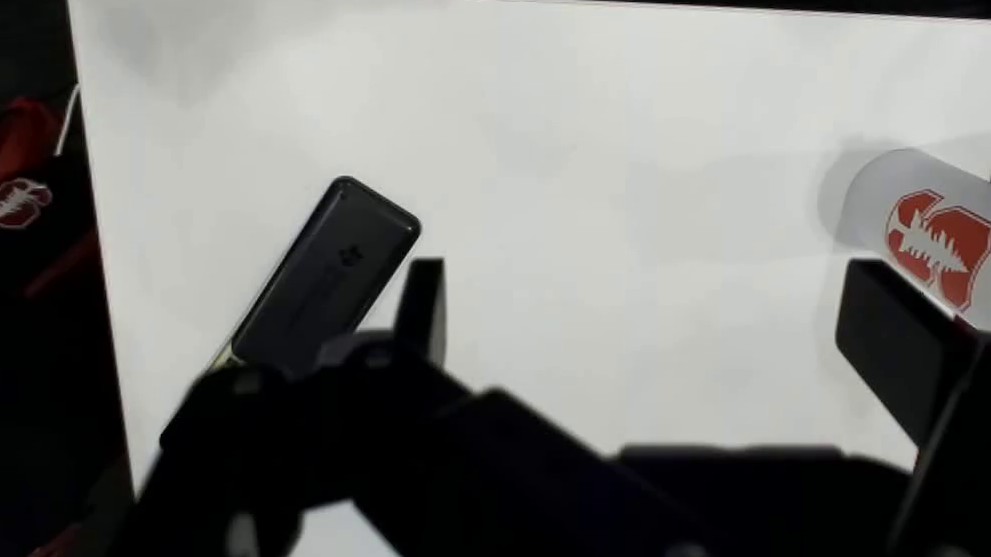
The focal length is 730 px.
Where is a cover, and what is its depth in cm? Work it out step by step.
Pixel: (328, 277)
Edges: (280, 262), (363, 317)
Size in the image = √((363 - 280)² + (317 - 262)²) = 100 px
True size ≈ 8.4 cm
Depth = focal length × true size / size in the image = 730 × 8.4 / 100 = 61.3 cm
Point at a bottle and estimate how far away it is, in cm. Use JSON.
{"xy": [942, 242], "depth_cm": 51.6}
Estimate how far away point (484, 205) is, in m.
0.62
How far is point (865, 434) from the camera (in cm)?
71.0
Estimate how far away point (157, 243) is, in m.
0.62
